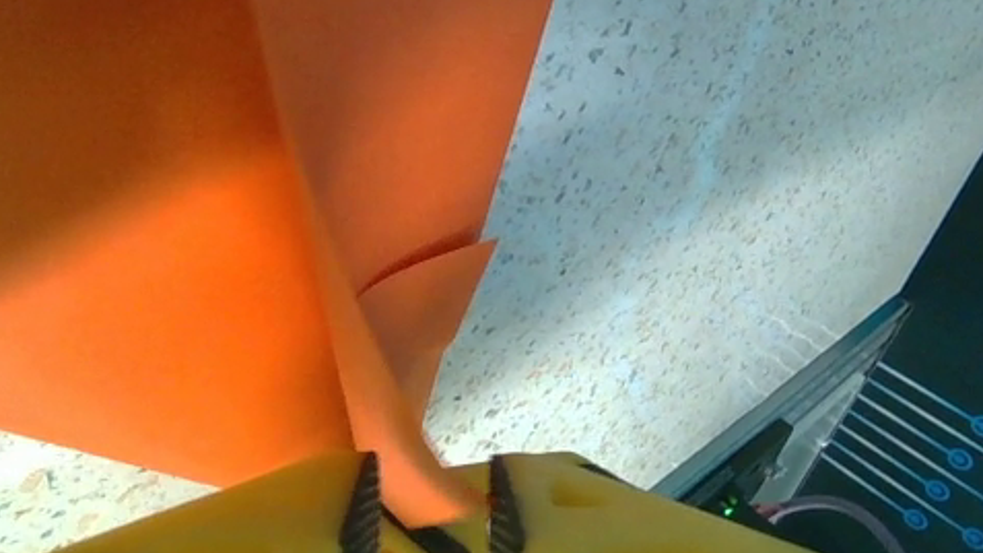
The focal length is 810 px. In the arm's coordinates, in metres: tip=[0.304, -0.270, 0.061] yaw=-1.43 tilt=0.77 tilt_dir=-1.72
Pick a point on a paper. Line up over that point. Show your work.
Paper: pixel (240, 73)
Going straight down, the gripper lands at: (226, 284)
Offset right in the picture ≈ 0.009 m
Offset up in the picture ≈ 0.033 m
Picture right, in the arm's axes = (cos(yaw), sin(yaw)) = (cos(-1.43), sin(-1.43)) = (0.140, -0.990)
Picture up, in the arm's axes = (-sin(yaw), cos(yaw)) = (0.990, 0.140)
Move = offset right * picture right + offset up * picture up = 0.009 * (0.140, -0.990) + 0.033 * (0.990, 0.140) = (0.034, -0.004) m
Goal = tip + move = (0.304, -0.270) + (0.034, -0.004) = (0.338, -0.274) m
Length of the move = sqrt(0.034^2 + (-0.004)^2) = 0.034 m
Already lined up (within 0.02 m)? 0.034 >= 0.02, so no
